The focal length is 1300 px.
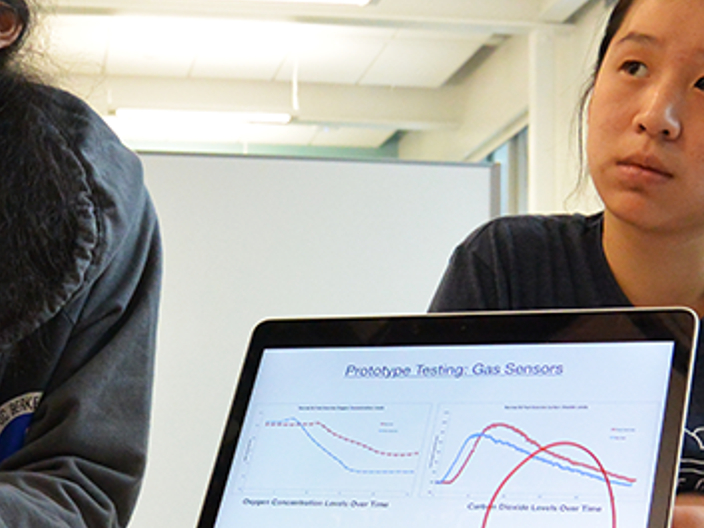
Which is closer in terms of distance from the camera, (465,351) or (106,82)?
(465,351)

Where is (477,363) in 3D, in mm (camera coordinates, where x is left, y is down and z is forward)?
(-98, 78, 1019)

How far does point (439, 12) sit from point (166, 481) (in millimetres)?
3595

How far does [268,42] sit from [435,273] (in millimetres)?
3931

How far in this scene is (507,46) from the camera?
7.11 m

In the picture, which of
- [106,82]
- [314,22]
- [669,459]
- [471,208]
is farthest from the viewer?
[106,82]

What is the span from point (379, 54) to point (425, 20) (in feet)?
4.06

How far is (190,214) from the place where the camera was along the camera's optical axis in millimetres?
3432

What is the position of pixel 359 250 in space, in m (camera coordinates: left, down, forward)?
(-0.02, -0.04, 3.50)

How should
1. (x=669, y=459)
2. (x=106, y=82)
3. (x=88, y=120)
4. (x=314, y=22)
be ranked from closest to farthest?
(x=669, y=459), (x=88, y=120), (x=314, y=22), (x=106, y=82)

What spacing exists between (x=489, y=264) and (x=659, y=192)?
22 cm

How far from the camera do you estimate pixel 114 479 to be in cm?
127

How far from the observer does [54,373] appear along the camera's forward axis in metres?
1.33

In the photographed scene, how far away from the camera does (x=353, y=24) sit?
6.56 metres

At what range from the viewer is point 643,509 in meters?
0.90

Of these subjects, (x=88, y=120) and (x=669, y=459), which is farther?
(x=88, y=120)

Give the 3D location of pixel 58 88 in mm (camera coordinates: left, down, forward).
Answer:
(349, -208, 1541)

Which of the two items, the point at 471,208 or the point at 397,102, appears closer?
the point at 471,208

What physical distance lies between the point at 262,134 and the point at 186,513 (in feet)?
19.2

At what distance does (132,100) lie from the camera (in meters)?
7.81

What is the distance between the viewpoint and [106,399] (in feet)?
4.26

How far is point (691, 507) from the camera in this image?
1.25 metres

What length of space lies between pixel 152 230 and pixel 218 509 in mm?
506
